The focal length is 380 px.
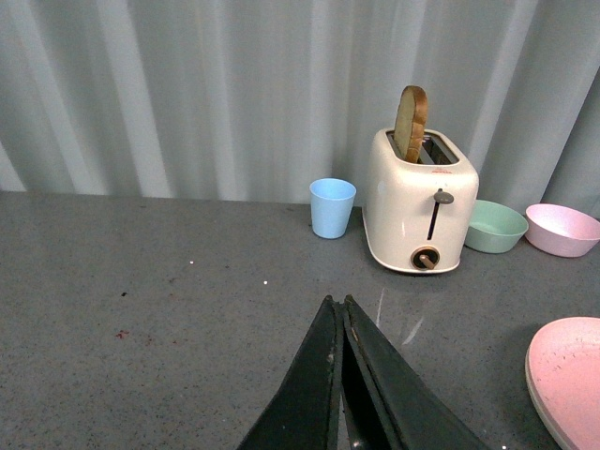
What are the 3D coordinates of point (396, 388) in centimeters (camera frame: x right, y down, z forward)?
(1.7, 2.8, 6.6)

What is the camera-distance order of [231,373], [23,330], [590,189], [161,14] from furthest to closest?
[590,189] > [161,14] > [23,330] > [231,373]

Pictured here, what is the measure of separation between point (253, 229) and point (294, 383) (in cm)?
61.2

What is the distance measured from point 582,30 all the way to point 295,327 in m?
0.61

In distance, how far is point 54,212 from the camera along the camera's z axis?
70.5cm

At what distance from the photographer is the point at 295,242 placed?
0.64 meters

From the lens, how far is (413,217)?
1.653 feet

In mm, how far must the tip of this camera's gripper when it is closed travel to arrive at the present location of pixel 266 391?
324

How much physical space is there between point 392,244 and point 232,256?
0.25 meters

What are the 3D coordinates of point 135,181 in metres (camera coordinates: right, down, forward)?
(-0.332, -0.099, 0.753)

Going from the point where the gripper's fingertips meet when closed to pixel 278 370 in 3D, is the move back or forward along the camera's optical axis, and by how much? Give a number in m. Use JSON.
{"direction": "forward", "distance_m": 0.310}

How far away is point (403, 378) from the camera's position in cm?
6.9

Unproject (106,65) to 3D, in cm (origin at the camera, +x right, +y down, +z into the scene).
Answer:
(-32.6, -27.9, 62.5)

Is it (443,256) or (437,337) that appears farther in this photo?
(443,256)

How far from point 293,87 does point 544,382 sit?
0.54m

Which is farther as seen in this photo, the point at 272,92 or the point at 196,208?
the point at 196,208

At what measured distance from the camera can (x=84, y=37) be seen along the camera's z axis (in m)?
0.61

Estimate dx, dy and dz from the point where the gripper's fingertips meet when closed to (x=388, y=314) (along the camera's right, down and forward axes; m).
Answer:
(0.108, 0.089, 0.391)

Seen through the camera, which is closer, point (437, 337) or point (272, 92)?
point (437, 337)

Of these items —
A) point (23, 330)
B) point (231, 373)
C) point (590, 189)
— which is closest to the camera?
point (231, 373)

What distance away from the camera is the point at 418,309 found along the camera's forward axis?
502mm

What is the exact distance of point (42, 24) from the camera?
0.58m

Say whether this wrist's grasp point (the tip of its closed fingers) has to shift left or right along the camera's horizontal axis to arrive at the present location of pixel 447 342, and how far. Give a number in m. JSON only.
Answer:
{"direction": "right", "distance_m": 0.171}

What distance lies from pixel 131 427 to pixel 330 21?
0.59 metres

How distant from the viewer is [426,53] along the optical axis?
23.83 inches

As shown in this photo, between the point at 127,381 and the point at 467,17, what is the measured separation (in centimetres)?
68.9

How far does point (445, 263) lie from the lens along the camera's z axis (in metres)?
0.54
